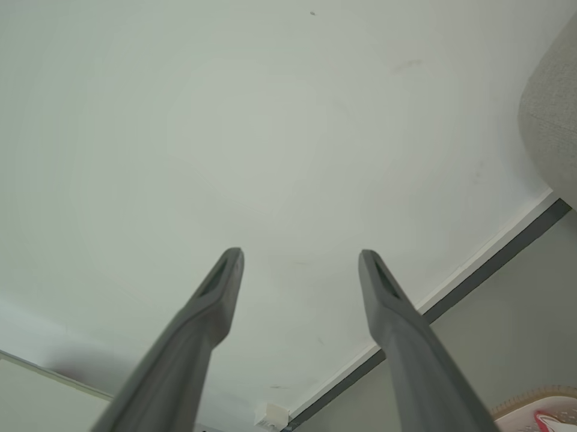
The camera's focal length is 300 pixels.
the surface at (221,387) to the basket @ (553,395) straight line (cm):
92.2
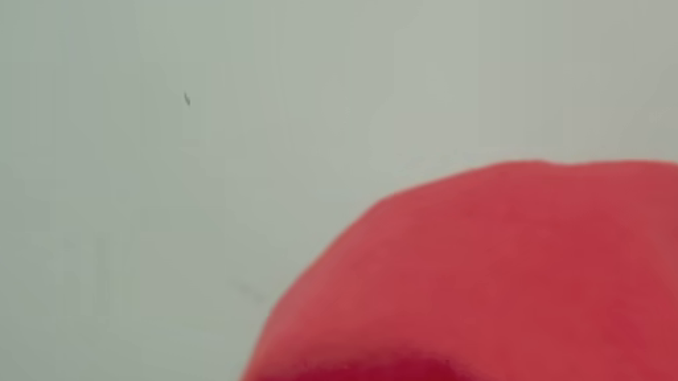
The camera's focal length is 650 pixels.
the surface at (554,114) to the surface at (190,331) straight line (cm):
36.9
